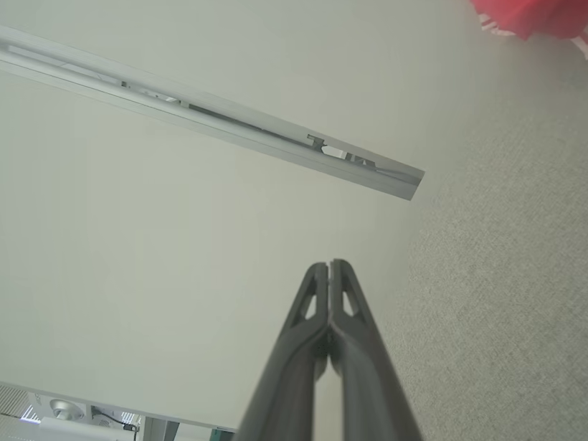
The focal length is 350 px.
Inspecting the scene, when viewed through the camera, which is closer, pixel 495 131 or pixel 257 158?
pixel 495 131

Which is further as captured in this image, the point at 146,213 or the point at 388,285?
the point at 146,213

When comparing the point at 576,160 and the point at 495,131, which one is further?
the point at 495,131

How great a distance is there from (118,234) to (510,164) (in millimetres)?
790

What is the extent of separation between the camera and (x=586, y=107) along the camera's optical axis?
18.9cm

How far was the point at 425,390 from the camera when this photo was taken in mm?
255

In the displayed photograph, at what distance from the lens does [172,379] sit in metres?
1.044

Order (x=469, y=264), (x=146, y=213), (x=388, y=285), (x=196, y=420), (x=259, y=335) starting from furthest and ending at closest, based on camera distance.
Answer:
(x=196, y=420)
(x=259, y=335)
(x=146, y=213)
(x=388, y=285)
(x=469, y=264)

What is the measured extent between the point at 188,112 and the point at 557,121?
0.635 m

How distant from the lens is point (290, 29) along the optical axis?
24.73 inches

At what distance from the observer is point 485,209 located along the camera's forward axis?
10.10 inches

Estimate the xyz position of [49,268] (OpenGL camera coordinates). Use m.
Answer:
(-0.563, -0.113, -0.856)

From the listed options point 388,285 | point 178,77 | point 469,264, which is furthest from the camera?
point 178,77

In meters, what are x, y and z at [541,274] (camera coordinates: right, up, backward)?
(0.138, -0.030, -0.184)

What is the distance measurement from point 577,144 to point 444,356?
0.164m

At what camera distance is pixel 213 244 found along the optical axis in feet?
2.711

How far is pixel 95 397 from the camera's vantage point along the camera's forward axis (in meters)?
1.083

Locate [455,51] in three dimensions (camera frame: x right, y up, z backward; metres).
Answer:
(0.287, 0.301, -0.617)

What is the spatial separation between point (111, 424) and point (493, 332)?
64.17 inches

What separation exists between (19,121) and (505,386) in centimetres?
85.9

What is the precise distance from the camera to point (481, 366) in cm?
20.6

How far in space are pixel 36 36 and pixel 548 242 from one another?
0.819 meters

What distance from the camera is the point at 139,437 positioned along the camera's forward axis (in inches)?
48.43
